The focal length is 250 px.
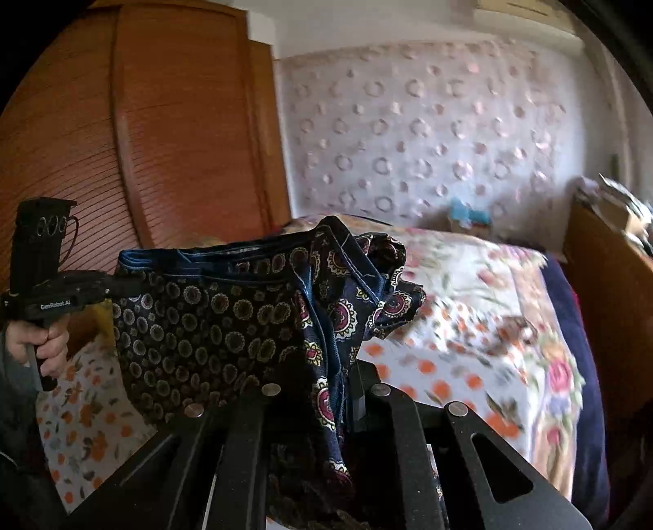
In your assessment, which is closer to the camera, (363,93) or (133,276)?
(133,276)

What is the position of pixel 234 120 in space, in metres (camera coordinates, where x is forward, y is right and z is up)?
(0.948, -0.431, 0.717)

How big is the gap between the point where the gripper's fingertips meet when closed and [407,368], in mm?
172

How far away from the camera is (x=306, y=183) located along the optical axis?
2.094 metres

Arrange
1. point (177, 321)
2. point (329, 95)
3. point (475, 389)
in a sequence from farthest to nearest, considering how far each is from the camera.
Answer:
point (329, 95) > point (475, 389) > point (177, 321)

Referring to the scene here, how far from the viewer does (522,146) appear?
3.726ft

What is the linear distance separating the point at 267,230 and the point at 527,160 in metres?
1.734

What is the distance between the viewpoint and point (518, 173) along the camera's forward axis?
1241 mm

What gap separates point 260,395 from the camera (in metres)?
0.077

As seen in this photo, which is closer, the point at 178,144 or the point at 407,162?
the point at 178,144

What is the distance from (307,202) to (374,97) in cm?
108.9

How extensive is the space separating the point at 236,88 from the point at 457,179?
147.9 cm

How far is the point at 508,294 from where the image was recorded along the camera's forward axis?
2.354 ft

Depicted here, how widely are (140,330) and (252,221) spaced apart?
1.128 metres

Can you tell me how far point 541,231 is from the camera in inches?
51.88

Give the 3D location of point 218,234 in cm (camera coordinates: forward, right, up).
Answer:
(103.9, -48.1, 18.9)

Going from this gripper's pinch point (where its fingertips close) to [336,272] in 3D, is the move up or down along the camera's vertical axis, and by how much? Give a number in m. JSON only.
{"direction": "up", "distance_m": 0.039}

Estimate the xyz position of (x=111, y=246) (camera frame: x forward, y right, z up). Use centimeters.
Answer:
(61.7, -72.7, 10.4)

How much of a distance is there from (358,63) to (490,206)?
139.1cm

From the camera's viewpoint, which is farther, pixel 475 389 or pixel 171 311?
pixel 475 389

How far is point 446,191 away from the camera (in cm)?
159.6

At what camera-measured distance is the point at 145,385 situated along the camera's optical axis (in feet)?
0.491

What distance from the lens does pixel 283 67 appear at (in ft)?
5.124

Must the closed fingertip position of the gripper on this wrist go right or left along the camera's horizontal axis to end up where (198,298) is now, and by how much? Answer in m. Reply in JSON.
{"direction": "left", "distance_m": 0.090}

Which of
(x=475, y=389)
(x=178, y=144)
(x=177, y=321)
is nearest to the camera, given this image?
(x=177, y=321)

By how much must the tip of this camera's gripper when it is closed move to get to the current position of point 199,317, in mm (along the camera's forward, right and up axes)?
(29, -89, 9)

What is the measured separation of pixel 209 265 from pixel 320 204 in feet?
6.779
